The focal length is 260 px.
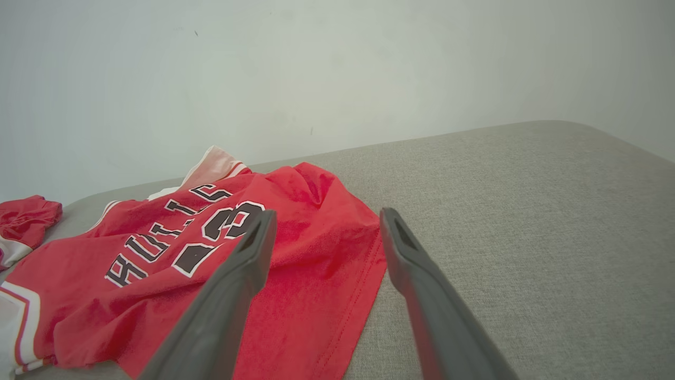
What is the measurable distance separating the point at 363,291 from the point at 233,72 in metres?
0.567

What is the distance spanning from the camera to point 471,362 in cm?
5.4

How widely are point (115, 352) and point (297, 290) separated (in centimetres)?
14.4

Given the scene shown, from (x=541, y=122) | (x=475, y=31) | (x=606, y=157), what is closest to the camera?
(x=606, y=157)

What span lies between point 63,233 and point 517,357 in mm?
583

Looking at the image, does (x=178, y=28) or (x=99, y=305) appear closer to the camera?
(x=99, y=305)

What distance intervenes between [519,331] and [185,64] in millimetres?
717

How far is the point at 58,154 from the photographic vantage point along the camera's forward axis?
27.36 inches

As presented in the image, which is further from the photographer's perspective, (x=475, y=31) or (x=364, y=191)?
(x=475, y=31)

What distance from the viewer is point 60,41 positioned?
538 millimetres

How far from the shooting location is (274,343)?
175 millimetres

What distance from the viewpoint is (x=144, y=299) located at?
200 millimetres

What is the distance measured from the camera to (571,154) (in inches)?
11.78

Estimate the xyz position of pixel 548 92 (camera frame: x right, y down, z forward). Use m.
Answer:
(0.434, -0.247, 0.517)

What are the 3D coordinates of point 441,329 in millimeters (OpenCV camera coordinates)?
(25, 29, 62)

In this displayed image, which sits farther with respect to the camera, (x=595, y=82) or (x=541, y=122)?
(x=595, y=82)

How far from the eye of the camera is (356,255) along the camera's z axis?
21.2 centimetres

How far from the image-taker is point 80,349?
180 mm

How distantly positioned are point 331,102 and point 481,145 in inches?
13.21

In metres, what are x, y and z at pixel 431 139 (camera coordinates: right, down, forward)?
(0.150, -0.116, 0.418)

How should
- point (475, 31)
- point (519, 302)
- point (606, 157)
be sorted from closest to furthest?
point (519, 302) → point (606, 157) → point (475, 31)

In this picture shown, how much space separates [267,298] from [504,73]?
1.996 feet

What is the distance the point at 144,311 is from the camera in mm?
198
